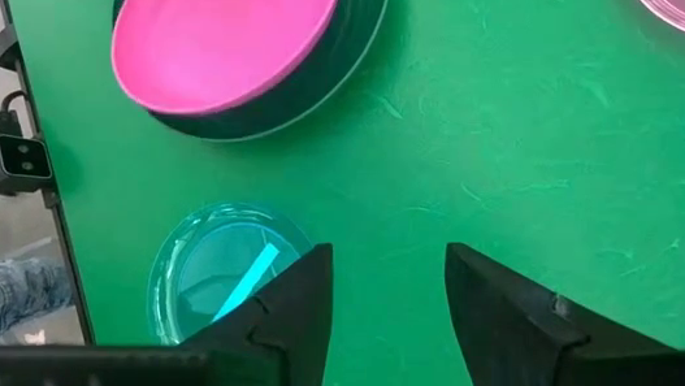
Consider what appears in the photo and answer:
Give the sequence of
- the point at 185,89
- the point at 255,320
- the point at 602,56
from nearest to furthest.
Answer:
the point at 255,320
the point at 602,56
the point at 185,89

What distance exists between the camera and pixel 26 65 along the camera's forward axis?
0.433 meters

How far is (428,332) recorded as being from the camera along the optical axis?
11.51 inches

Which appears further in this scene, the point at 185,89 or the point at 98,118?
the point at 98,118

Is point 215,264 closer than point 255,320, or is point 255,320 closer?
point 255,320

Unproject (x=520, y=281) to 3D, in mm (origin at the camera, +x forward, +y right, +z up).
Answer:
(82, 35, -17)

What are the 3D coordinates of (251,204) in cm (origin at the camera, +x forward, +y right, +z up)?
(34.2, -7.3, -0.9)

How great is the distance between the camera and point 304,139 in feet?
1.103

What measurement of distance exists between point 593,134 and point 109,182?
0.393m

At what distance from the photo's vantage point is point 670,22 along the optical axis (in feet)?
0.871

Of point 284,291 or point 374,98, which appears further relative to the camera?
point 374,98

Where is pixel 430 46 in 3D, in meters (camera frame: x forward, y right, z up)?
(0.315, 0.066, 0.110)

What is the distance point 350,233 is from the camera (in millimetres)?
316

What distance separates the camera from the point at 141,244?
36.8cm

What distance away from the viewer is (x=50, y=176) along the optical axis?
0.400 meters

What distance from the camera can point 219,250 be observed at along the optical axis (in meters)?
0.343

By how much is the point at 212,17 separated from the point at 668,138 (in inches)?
13.47

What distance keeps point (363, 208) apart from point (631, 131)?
0.184 m

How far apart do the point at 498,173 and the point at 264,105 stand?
0.172 metres

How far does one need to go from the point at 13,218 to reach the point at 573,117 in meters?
1.792

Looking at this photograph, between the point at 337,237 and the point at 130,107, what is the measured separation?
23.2 centimetres

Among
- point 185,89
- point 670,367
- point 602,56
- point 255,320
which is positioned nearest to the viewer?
point 670,367

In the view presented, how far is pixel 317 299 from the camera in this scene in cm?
8.0
